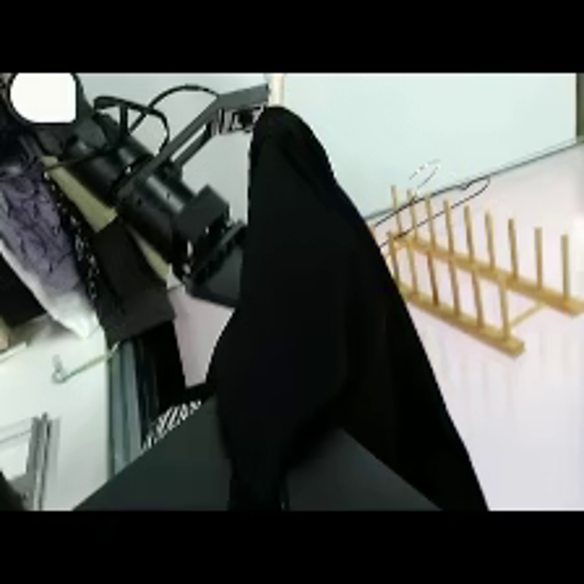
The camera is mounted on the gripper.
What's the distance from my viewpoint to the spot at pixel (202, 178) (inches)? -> 44
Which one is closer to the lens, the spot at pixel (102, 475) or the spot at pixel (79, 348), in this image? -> spot at pixel (102, 475)
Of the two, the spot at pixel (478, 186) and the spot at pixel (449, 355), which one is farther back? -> spot at pixel (478, 186)
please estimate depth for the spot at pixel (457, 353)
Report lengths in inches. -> 30
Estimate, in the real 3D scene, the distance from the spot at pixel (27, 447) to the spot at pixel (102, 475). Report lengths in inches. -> 6
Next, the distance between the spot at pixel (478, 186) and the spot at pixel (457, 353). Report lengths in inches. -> 21
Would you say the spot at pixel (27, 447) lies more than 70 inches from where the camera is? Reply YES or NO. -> NO
